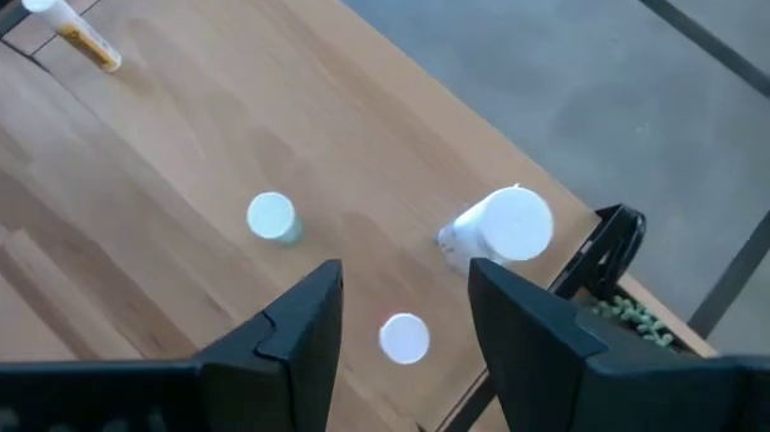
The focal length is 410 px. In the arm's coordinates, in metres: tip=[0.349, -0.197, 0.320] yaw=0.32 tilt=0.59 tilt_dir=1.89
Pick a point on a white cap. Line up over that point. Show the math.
White cap: pixel (403, 331)
Going straight down, the gripper lands at: (389, 292)
Offset right in the image ≈ 0.005 m
Offset up in the image ≈ -0.022 m
Image right, in the arm's axes = (cos(yaw), sin(yaw)) = (cos(0.32), sin(0.32)) = (0.949, 0.315)
Image up, in the arm's axes = (-sin(yaw), cos(yaw)) = (-0.315, 0.949)
Move = offset right · image right + offset up · image up = 0.005 · (0.949, 0.315) + (-0.022) · (-0.315, 0.949) = (0.012, -0.019) m
Target = tip + move = (0.349, -0.197) + (0.012, -0.019) = (0.361, -0.216) m
Distance to move = √(0.012² + (-0.019)²) = 0.022 m
Already lined up (within 0.02 m)? 0.022 ≥ 0.02, so no
